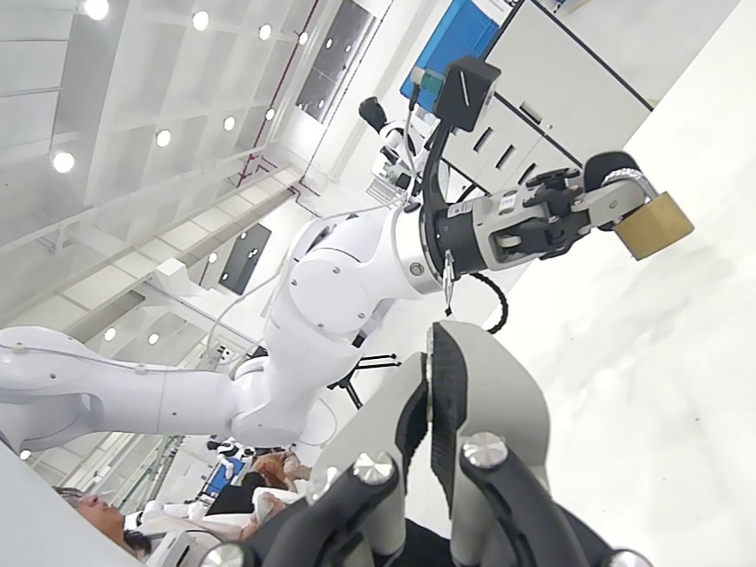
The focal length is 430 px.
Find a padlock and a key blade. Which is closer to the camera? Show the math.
Padlock: at (655, 227), depth ≈ 28.3 cm
Key blade: at (447, 285), depth ≈ 33.6 cm
Depths: 28.3 < 33.6
Closer: padlock
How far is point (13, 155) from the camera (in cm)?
302.6
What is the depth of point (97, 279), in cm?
441.5
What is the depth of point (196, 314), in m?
4.875
